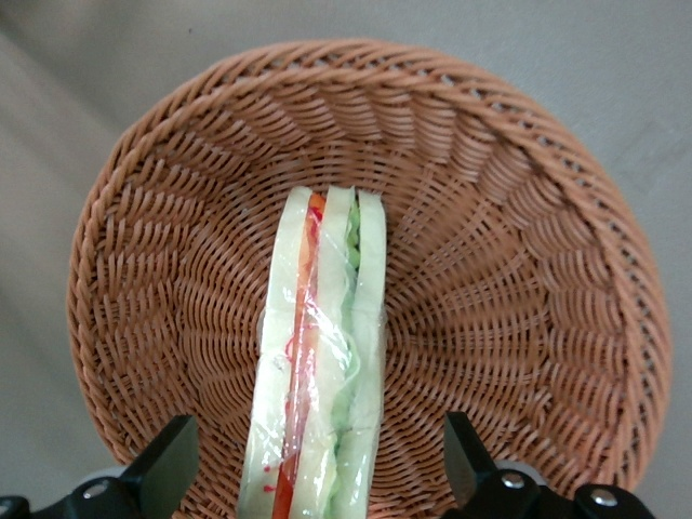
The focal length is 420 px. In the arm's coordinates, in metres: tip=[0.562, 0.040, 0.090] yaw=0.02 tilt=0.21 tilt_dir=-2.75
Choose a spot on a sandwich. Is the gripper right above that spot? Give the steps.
Sandwich: pixel (323, 357)
Spot straight below the gripper: (318, 400)
Offset right in the image ~ 0.001 m
Offset up in the image ~ 0.015 m
Image right, in the arm's axes = (cos(yaw), sin(yaw)) = (cos(0.02), sin(0.02)) = (1.000, 0.020)
Image up, in the arm's axes = (-sin(yaw), cos(yaw)) = (-0.020, 1.000)
Move = offset right * image right + offset up * image up = 0.001 * (1.000, 0.020) + 0.015 * (-0.020, 1.000) = (0.001, 0.015) m
Target = tip + move = (0.562, 0.040) + (0.001, 0.015) = (0.563, 0.055) m
Length of the move = sqrt(0.001**2 + 0.015**2) = 0.015 m
Lined up (within 0.02 m)? 0.015 < 0.02, so yes
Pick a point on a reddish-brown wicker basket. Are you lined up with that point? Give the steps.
Reddish-brown wicker basket: pixel (508, 271)
Spot straight below the gripper: (318, 400)
Offset right in the image ~ 0.082 m
Offset up in the image ~ 0.033 m
Image right, in the arm's axes = (cos(yaw), sin(yaw)) = (cos(0.02), sin(0.02)) = (1.000, 0.020)
Image up, in the arm's axes = (-sin(yaw), cos(yaw)) = (-0.020, 1.000)
Move = offset right * image right + offset up * image up = 0.082 * (1.000, 0.020) + 0.033 * (-0.020, 1.000) = (0.081, 0.035) m
Target = tip + move = (0.562, 0.040) + (0.081, 0.035) = (0.643, 0.075) m
Length of the move = sqrt(0.081**2 + 0.035**2) = 0.088 m
Lined up (within 0.02 m)? 0.088 >= 0.02, so no
